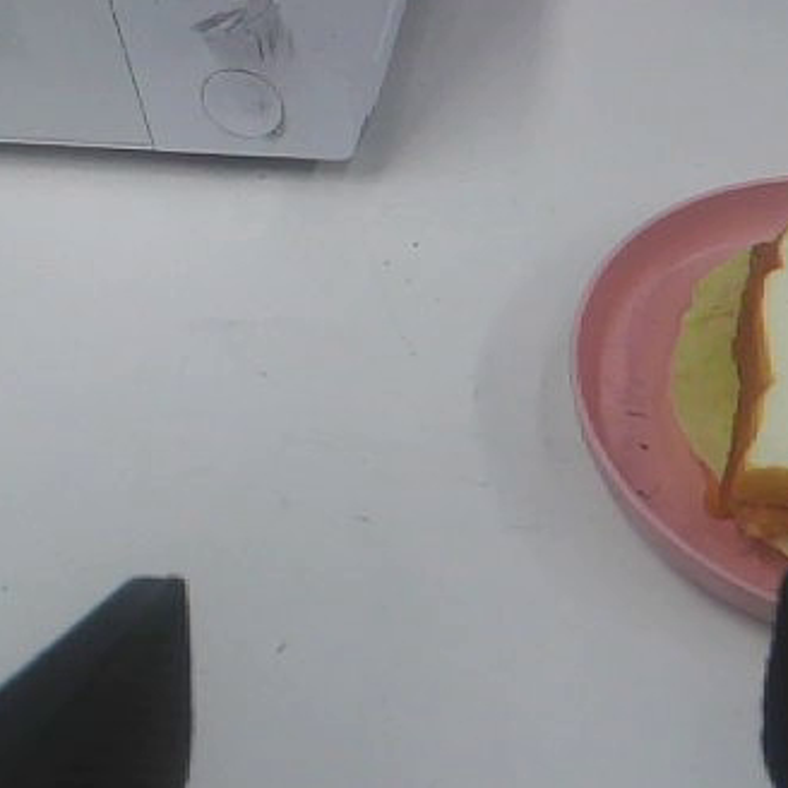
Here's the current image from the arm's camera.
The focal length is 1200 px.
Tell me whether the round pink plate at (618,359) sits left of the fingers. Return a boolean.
false
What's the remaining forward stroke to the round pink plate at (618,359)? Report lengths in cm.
The round pink plate at (618,359): 32.9 cm.
